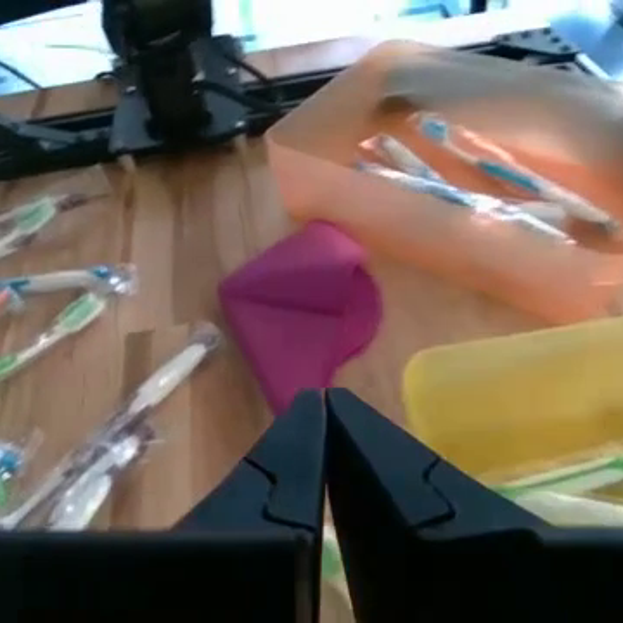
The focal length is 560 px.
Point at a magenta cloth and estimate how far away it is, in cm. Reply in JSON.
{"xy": [298, 296], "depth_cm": 36.1}
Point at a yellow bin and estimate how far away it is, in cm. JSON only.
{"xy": [521, 398], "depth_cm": 29.0}
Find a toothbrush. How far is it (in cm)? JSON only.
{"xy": [130, 416], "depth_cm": 32.8}
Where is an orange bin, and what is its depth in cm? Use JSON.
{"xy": [606, 141], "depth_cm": 43.0}
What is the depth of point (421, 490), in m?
0.065
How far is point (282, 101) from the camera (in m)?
0.550
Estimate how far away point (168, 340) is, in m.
0.374
